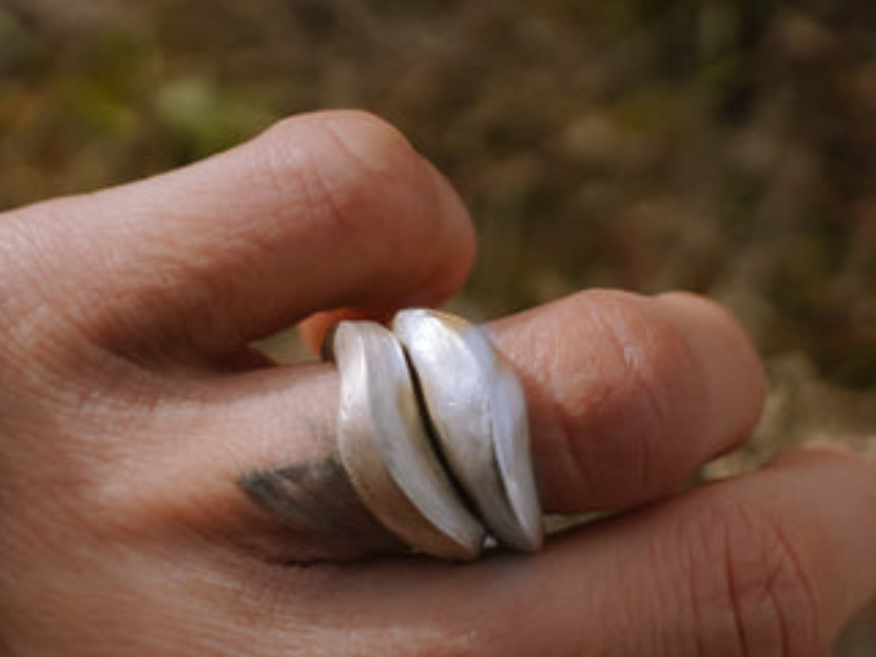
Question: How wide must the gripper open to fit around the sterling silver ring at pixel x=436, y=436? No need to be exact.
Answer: About 2 cm.

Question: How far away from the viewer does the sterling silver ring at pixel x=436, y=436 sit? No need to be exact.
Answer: About 19 cm.

